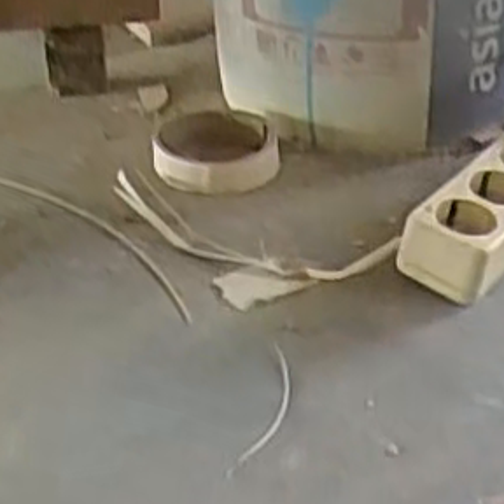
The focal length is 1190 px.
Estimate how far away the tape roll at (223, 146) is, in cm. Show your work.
Edge pixels: (151, 151), (279, 151)
Physical size: about 9.4 cm
Size in the image = 279 - 151 = 128 px
Depth = focal length * physical size / size in the image = 1190 * 9.4 / 128 = 87.4 cm
